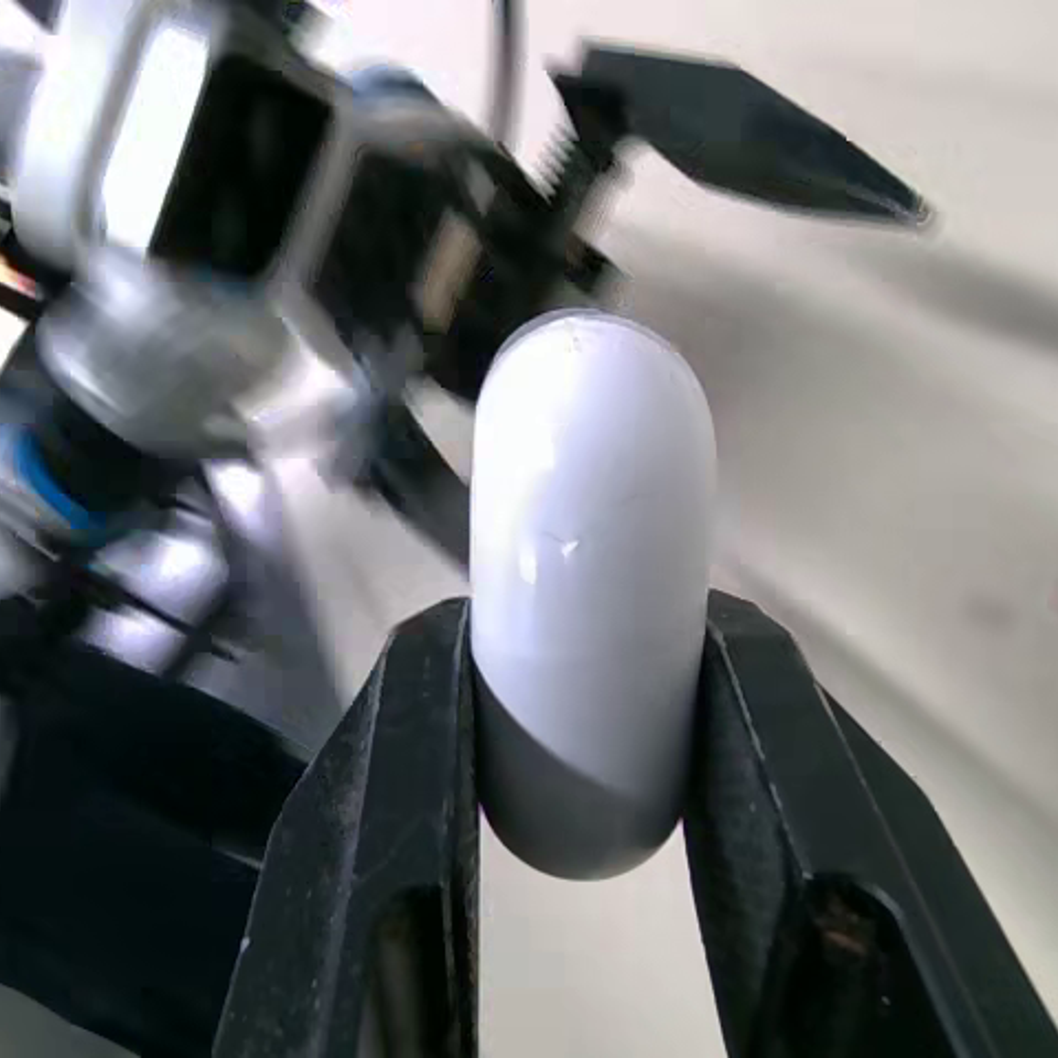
[request] Determine the physical width of the case near (585, 552). Give it in millimeters.
[reply] 20
[request] Please report the distance between the lens and the case near (585, 552). Give it in millimeters.
[reply] 68
[request] how long the case near (585, 552) in real life
Give it in millimeters.
[reply] 49
